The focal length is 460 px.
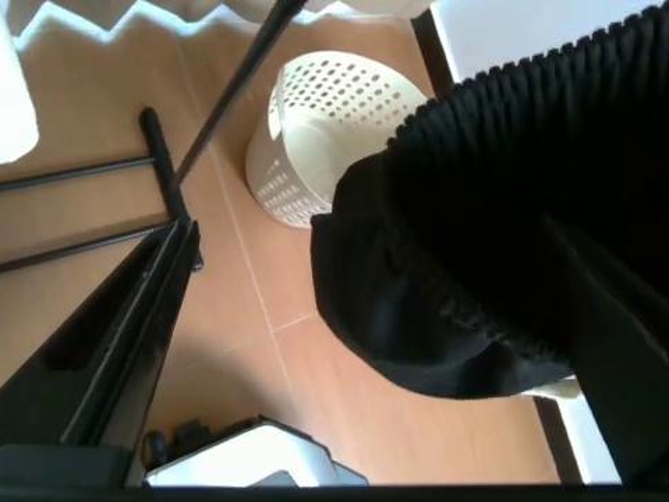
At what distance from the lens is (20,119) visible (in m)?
0.558

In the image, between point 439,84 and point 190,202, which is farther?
point 439,84

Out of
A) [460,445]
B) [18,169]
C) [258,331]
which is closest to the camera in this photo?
[18,169]

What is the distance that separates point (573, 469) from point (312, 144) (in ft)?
4.483

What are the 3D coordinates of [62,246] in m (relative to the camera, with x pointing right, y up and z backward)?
(-0.589, 0.011, -0.965)

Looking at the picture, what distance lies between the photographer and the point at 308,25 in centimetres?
137.3

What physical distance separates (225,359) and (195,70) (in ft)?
2.430

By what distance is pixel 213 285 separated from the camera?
1107mm

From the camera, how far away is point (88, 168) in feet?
3.268

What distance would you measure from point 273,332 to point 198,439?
0.302 meters

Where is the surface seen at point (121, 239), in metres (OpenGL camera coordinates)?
(-0.482, 0.028, -1.018)

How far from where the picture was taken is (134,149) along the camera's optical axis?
1057 millimetres

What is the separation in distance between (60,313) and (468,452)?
1.193m

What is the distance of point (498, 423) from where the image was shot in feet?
4.812

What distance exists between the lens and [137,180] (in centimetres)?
105.8

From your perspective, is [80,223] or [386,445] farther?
[386,445]

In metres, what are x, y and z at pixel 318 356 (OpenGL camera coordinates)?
(-0.043, -0.278, -1.204)

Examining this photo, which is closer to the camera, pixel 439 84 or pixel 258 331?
pixel 258 331

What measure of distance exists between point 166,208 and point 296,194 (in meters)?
0.339

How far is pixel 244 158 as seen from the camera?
47.37 inches

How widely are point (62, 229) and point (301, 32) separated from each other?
2.866ft

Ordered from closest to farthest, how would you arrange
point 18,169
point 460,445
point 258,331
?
point 18,169 → point 258,331 → point 460,445

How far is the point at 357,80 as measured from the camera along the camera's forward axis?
43.59 inches
